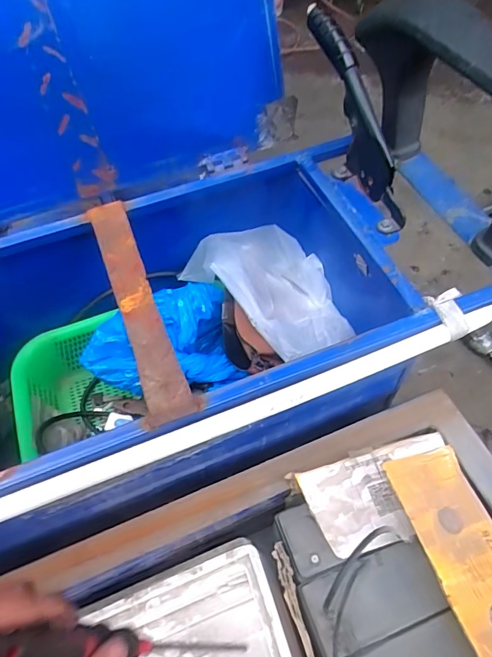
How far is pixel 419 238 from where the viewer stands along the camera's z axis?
1518 mm

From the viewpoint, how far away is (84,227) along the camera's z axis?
1.934 ft

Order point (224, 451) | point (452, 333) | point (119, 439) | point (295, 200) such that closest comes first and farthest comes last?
point (119, 439) < point (452, 333) < point (224, 451) < point (295, 200)

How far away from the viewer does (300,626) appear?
1.445 feet

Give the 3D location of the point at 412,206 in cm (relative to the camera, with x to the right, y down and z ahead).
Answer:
(56.8, -41.5, 150.5)

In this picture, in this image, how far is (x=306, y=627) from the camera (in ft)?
1.457

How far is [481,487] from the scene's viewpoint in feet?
1.685

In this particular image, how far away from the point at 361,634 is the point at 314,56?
203.0 cm

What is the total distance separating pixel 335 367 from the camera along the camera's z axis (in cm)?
45.6

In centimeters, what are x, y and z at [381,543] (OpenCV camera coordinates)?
(14.3, 22.6, 46.7)

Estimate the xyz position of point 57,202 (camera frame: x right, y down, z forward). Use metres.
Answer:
(-0.250, -0.167, 0.589)

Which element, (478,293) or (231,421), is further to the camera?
(478,293)

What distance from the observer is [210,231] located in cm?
71.0

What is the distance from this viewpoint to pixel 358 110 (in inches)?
20.34

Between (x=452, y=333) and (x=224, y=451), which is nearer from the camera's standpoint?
(x=452, y=333)

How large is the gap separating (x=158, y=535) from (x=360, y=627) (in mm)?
232

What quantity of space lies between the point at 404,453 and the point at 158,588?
32.2 cm

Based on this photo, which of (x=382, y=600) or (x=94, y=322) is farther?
(x=94, y=322)

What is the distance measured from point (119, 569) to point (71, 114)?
0.529 meters

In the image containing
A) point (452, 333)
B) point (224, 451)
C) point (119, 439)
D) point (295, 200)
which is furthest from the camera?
point (295, 200)

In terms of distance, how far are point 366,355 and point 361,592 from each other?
252mm

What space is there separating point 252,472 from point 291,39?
6.748 feet

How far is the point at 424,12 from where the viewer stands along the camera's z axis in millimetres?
451
